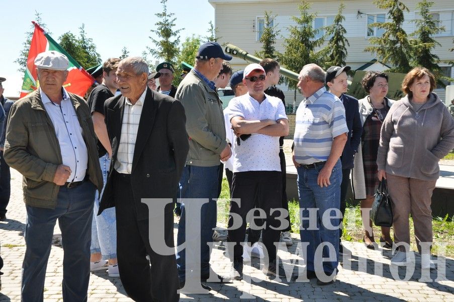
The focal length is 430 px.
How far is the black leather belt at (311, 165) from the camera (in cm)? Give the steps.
Edge pixels: (300, 166), (325, 163)
True size ≈ 26.6 cm
Apparent size = √((325 - 300)² + (166 - 163)²) = 25 px
Depth = focal length · true size / apparent size = 430 · 26.6 / 25 = 457.5 cm
